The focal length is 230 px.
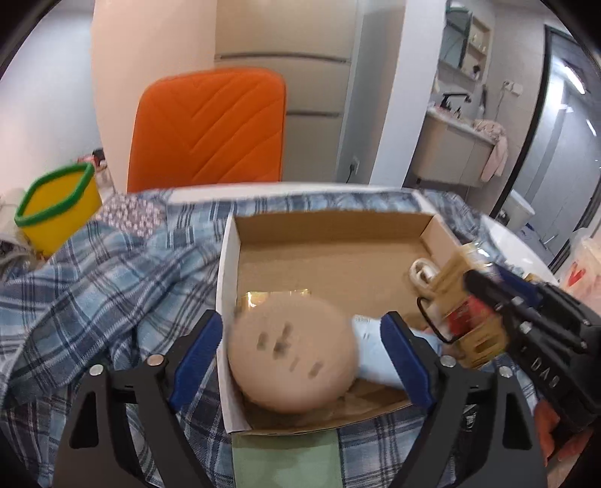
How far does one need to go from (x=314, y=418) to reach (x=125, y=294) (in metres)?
0.18

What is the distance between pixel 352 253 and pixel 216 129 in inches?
11.88

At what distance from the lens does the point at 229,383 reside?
11.4cm

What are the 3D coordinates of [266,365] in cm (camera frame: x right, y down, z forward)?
(-1.9, 6.7, 12.2)

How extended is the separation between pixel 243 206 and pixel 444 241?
254 mm

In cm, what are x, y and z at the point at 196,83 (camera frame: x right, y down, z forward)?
(-18.4, -29.8, 30.1)

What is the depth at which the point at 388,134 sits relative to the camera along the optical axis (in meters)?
0.99

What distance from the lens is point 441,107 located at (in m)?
1.21

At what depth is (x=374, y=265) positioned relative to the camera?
0.777 feet

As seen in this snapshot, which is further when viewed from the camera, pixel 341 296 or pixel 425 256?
pixel 425 256

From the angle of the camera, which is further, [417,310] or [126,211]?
[126,211]

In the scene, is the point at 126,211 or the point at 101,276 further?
the point at 126,211

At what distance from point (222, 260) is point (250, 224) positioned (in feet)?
0.20

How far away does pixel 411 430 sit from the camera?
0.12 m

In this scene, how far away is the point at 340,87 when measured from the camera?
2.429ft

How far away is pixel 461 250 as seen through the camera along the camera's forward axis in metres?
0.15

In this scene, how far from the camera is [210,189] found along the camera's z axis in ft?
1.06

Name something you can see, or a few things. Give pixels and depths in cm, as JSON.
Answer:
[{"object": "blue plaid cloth", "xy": [113, 263], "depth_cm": 17.1}, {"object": "open cardboard box", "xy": [330, 228], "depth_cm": 24.2}]
